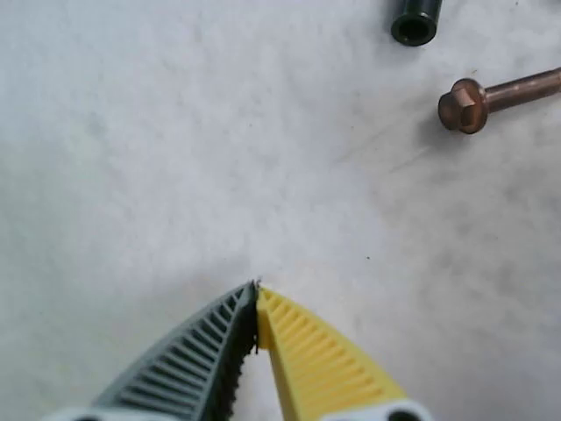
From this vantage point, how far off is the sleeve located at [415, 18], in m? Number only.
0.160
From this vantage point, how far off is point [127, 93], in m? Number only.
0.169
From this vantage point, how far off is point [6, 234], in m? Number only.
0.155
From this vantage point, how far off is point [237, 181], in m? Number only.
0.157
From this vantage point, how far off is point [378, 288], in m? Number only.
0.145
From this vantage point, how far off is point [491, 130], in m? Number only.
0.158
